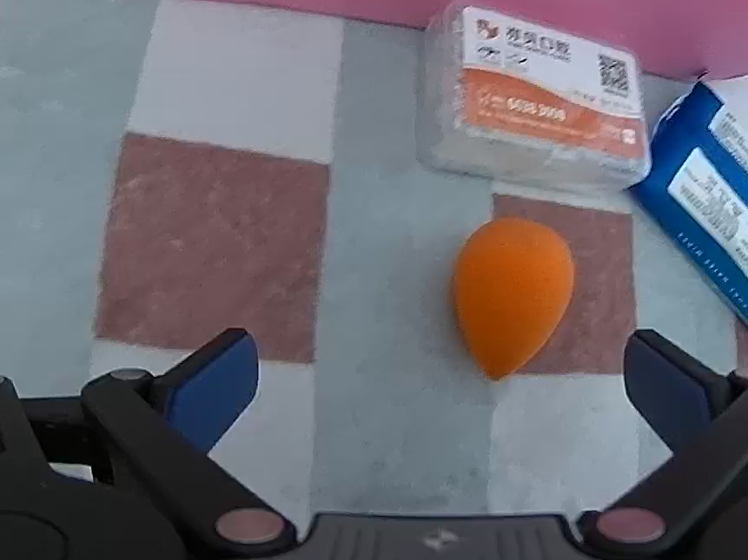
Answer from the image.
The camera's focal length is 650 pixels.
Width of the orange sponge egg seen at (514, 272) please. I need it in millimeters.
39 mm.
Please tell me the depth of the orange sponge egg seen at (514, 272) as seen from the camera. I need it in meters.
0.203 m.
